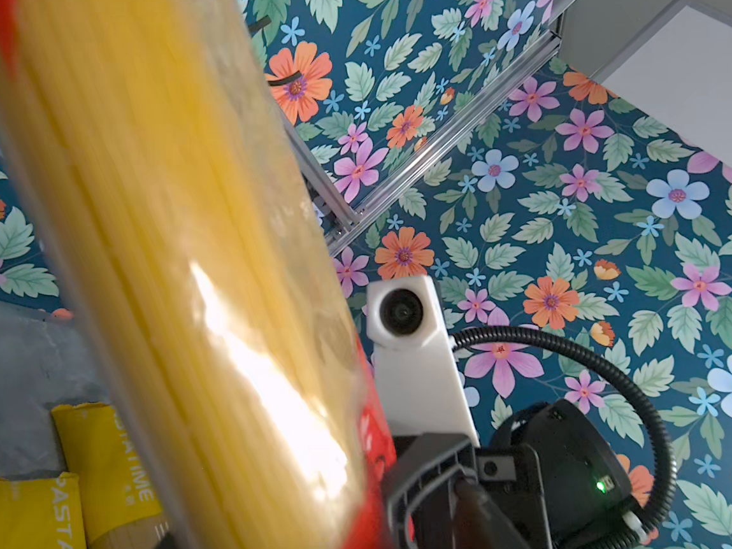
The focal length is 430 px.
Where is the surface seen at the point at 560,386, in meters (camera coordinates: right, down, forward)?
(0.321, 0.174, 0.729)

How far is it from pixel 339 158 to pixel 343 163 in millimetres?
19

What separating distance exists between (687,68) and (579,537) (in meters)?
0.920

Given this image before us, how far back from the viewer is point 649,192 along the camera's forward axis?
0.768m

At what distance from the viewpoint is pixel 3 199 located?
447mm

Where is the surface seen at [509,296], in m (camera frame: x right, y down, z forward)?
(0.258, 0.037, 0.789)

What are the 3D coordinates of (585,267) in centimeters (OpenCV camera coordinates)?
(38.1, -1.2, 76.4)

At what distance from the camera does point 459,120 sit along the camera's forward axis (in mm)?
885

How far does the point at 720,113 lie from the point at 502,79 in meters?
0.382

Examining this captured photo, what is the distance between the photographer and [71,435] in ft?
1.452

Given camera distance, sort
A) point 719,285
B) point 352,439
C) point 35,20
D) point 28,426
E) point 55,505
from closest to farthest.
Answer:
point 35,20 → point 352,439 → point 55,505 → point 28,426 → point 719,285

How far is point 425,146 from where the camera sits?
2.905 ft

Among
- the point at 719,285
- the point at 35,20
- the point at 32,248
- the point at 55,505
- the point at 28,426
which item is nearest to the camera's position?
the point at 35,20

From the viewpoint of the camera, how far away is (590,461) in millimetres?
246

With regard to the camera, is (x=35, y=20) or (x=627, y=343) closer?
(x=35, y=20)

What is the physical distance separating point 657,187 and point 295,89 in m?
0.639

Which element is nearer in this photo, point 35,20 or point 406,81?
point 35,20

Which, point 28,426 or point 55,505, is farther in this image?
point 28,426

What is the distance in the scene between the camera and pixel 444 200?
876mm

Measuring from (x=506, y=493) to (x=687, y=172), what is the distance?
791 mm

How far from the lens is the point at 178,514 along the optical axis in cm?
6.0

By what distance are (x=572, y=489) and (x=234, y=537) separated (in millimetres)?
242

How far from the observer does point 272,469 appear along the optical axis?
60mm
